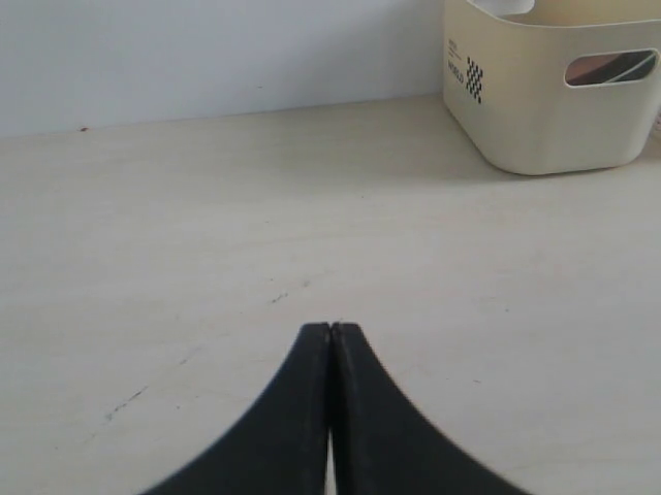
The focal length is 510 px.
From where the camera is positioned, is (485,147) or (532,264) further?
(485,147)

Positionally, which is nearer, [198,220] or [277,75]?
[198,220]

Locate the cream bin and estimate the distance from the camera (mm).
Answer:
[553, 93], 428 mm

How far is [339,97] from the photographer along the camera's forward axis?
0.652m

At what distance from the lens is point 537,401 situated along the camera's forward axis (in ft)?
0.957

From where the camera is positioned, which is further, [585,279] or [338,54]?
[338,54]

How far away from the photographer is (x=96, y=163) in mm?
571

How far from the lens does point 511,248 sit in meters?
0.403

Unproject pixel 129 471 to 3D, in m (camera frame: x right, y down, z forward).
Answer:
(-0.107, 0.133, 0.276)

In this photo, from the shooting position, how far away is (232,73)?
2.027 feet

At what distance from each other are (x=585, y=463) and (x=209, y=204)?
36.1 centimetres

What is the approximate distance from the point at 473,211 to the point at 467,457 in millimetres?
397

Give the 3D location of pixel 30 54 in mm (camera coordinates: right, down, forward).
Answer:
(-337, -193, 580)

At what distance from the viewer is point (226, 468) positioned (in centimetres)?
6.3

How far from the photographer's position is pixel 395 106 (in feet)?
2.110

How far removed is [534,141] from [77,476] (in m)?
0.424

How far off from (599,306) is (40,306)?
40.2 centimetres

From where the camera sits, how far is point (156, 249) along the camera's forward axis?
43.6 centimetres
